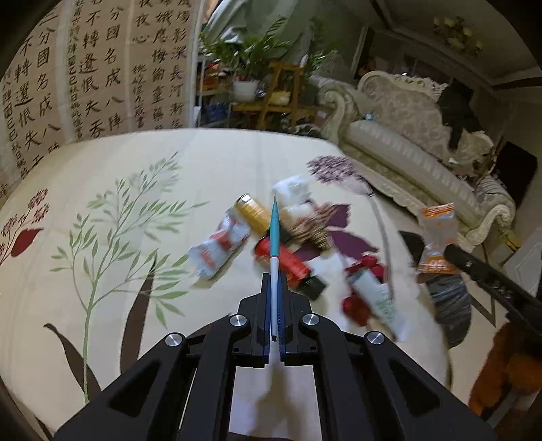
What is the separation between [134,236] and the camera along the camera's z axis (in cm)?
18.3

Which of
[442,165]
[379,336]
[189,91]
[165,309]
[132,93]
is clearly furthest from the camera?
[442,165]

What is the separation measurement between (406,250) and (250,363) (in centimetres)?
25.5

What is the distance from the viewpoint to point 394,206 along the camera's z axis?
57.79 inches

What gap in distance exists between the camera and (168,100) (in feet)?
2.464

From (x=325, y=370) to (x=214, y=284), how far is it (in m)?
0.135

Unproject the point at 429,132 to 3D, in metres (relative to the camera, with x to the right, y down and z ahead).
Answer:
(1.465, -0.898, 1.387)

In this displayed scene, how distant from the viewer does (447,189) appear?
1.068m

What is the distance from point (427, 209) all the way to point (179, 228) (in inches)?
10.69

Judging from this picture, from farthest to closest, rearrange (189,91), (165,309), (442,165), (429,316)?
(442,165)
(189,91)
(429,316)
(165,309)

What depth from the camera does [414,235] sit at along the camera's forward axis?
0.396m

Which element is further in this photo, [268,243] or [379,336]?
[268,243]

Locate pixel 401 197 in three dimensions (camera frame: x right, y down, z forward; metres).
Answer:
(0.986, -0.238, 1.370)

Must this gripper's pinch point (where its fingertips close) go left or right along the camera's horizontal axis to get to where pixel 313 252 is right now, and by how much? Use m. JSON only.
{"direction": "right", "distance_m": 0.042}

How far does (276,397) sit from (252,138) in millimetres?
401

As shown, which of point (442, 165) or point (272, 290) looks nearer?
point (272, 290)

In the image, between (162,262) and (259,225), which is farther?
(259,225)

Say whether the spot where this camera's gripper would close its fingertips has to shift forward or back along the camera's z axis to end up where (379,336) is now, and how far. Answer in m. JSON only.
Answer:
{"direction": "back", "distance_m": 0.066}

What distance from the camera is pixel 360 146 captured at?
1376 millimetres

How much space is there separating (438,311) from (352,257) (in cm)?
13.6

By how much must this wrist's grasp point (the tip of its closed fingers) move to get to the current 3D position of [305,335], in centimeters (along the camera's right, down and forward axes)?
(1.3, 0.8, -5.7)

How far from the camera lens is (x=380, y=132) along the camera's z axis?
4.191ft

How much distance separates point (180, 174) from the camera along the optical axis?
267 millimetres

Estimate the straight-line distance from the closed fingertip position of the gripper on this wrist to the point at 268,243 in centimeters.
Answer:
5.5

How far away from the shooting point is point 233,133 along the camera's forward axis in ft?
1.280

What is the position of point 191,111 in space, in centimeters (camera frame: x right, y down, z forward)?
(-41.9, -59.6, 88.6)

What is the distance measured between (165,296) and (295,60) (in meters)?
1.774
